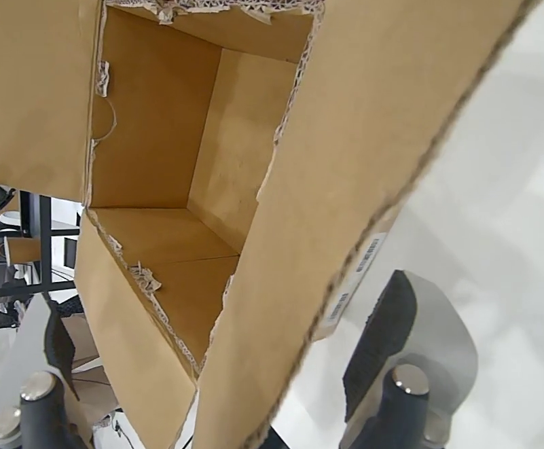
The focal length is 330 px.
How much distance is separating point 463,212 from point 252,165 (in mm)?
228

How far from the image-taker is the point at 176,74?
40.0 cm

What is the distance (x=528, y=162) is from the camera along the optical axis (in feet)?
0.749

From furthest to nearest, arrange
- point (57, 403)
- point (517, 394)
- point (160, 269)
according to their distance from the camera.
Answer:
point (160, 269), point (517, 394), point (57, 403)

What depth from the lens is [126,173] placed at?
408 millimetres

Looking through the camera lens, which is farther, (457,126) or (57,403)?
(457,126)

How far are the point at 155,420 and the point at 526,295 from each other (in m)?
0.291

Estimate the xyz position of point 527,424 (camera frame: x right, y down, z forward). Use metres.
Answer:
(0.176, 0.137, 0.224)

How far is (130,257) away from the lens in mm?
325

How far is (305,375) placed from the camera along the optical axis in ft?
1.179

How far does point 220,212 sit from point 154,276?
15.1 cm

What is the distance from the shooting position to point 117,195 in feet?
1.353

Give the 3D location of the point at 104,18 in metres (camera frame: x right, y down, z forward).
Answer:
(-0.170, -0.210, 0.323)

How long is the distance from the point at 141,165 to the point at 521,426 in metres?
0.451

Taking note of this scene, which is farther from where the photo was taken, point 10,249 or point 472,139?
point 10,249

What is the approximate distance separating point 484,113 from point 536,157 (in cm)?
4.5

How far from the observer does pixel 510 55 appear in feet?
0.768

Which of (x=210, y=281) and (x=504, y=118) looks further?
(x=210, y=281)

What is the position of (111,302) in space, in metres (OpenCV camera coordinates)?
(-0.167, 0.082, 0.315)

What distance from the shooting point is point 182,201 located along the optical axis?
0.485 meters

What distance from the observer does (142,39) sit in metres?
0.357

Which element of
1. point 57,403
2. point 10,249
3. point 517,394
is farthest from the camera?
point 10,249

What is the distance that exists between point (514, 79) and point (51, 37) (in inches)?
16.11
